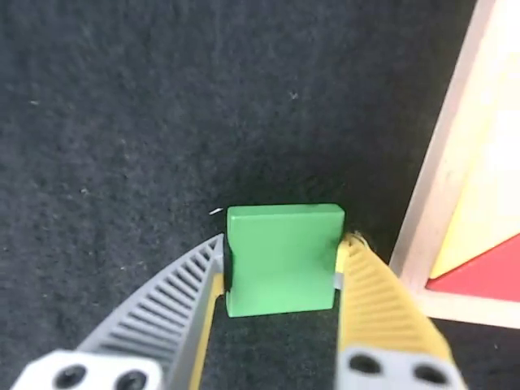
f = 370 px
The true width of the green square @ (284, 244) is 31 mm.
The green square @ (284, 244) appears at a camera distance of 109 mm.
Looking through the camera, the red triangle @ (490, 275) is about 118 mm away.
